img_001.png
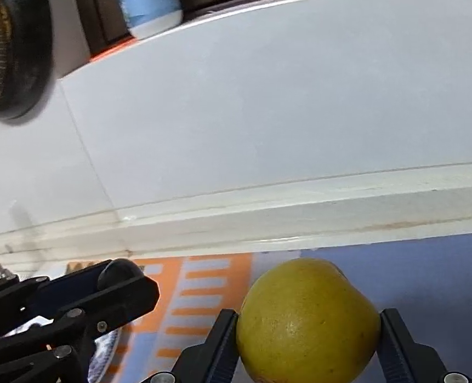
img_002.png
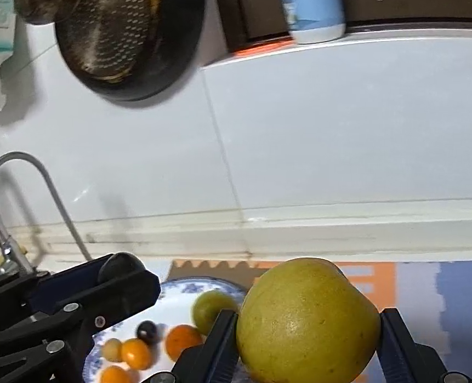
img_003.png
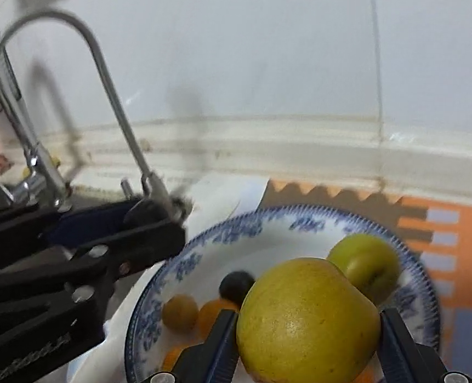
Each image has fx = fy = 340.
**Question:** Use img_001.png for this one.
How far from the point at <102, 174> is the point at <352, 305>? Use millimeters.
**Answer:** ~382 mm

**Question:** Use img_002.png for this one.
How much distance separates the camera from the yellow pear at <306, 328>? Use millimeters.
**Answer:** ~94 mm

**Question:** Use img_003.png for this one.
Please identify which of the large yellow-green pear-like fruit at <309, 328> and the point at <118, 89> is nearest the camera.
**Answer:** the large yellow-green pear-like fruit at <309, 328>

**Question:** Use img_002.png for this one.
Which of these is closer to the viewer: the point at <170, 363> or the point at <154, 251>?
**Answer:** the point at <170, 363>

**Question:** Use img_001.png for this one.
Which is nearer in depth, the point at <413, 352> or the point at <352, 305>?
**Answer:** the point at <413, 352>

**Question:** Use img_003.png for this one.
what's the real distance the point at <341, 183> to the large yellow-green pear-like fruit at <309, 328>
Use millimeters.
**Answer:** ~240 mm

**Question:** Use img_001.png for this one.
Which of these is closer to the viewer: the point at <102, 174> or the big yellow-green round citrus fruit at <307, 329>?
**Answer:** the big yellow-green round citrus fruit at <307, 329>

